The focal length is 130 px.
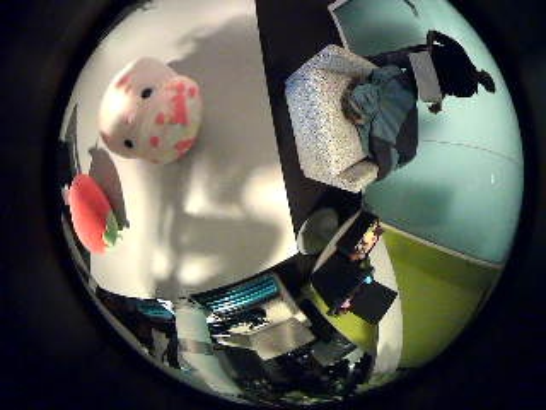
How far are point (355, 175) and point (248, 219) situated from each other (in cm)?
69.4

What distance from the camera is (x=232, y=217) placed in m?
0.19

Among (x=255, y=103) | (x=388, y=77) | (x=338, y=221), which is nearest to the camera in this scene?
(x=255, y=103)

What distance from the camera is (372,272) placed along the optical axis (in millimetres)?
605

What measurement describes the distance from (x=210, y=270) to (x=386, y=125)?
44.87 inches

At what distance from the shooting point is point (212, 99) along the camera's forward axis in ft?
0.49

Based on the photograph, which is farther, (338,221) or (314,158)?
(338,221)

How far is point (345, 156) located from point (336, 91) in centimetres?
41.2

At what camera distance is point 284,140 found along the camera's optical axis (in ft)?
3.44

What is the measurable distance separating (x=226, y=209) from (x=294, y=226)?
1183 mm

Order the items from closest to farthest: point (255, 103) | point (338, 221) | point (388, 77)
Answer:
point (255, 103) → point (388, 77) → point (338, 221)

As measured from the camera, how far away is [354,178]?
684 millimetres

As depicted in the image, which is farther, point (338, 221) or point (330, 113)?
point (338, 221)

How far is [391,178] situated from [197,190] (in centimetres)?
194.0

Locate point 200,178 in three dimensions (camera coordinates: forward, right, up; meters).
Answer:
(0.161, -0.126, -0.006)

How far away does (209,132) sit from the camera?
0.514 feet

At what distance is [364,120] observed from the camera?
0.70 m

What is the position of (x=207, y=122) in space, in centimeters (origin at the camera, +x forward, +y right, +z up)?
(15.3, -11.4, 7.4)

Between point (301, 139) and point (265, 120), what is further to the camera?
point (301, 139)

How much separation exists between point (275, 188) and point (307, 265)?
5.876ft

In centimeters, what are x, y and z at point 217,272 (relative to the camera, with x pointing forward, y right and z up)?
(18.7, -13.8, -19.0)

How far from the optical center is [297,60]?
96.8cm

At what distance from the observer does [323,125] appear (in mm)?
677
